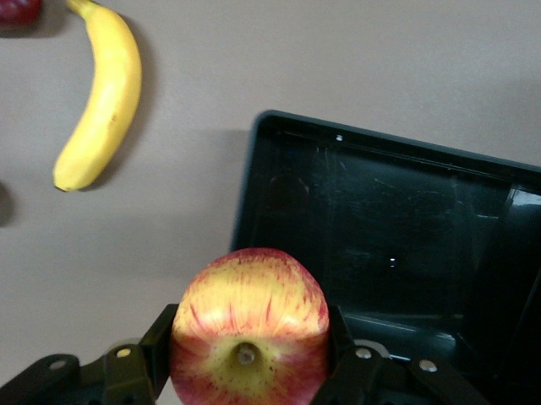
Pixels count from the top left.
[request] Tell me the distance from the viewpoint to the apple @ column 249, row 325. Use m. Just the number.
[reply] 0.114
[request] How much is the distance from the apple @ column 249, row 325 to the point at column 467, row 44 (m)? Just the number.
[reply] 0.332
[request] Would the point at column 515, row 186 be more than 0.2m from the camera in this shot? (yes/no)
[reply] Yes.
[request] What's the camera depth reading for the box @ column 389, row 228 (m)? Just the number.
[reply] 0.340
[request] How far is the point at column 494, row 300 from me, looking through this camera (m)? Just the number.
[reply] 0.347
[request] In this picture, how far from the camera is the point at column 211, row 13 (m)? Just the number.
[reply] 0.317
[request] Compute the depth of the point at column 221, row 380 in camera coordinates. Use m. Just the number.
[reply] 0.119
